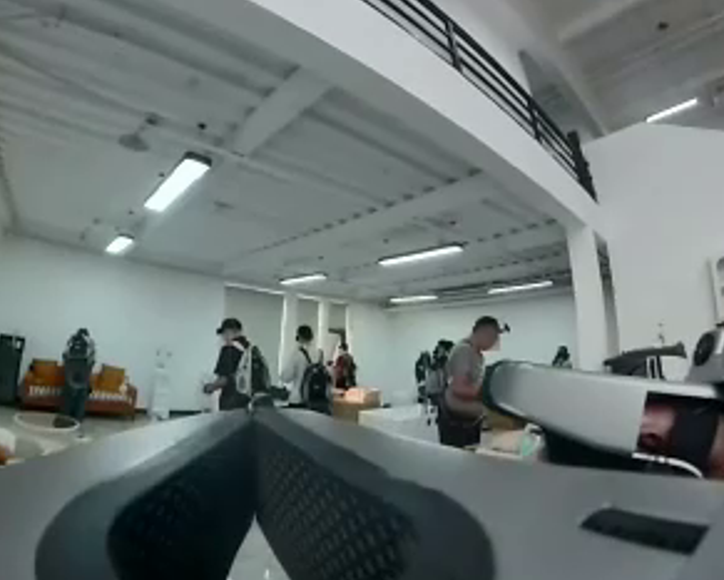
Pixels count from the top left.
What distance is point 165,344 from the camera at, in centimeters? roughly 584.2 cm
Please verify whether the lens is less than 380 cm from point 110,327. no
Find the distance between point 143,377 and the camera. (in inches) roughly 216.5 in
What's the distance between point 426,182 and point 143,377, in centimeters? roughly 524.7 cm
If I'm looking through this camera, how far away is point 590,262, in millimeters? roughly 3877 mm
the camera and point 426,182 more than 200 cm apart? yes
